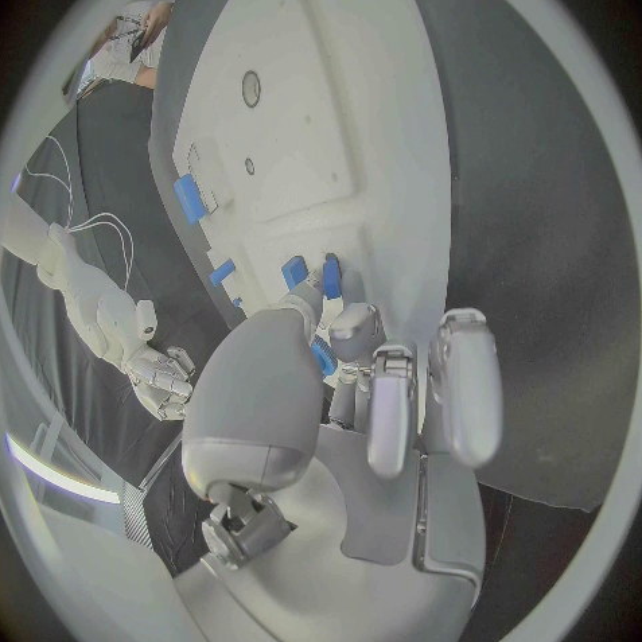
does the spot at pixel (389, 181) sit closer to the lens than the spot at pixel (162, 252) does yes
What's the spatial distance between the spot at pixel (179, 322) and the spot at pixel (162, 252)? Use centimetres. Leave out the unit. 35.9
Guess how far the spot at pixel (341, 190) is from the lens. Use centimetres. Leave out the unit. 10.0
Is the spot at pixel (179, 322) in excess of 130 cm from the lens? no
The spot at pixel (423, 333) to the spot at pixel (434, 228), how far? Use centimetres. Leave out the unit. 6.4
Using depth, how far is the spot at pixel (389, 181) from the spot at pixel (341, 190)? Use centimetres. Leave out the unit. 2.9
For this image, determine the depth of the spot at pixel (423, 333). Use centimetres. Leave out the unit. 12.4
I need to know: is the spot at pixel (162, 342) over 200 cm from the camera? no
